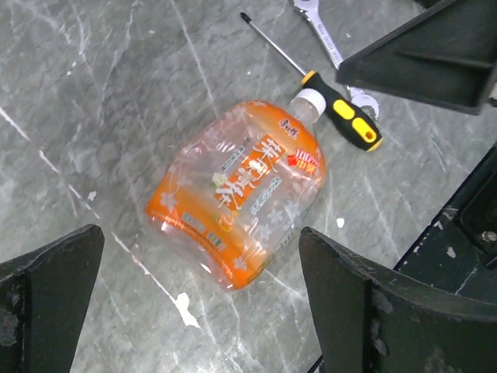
Which way, and how far, should the hand shift sideways to be centered on the black-and-yellow screwdriver?
147 mm right
Which of the bottle @ (240, 184) or the white cap is nearest the gripper's fingertips?
The bottle
How far does the TCP still need to travel forward to reach the level of the black-and-yellow screwdriver?
About 190 mm
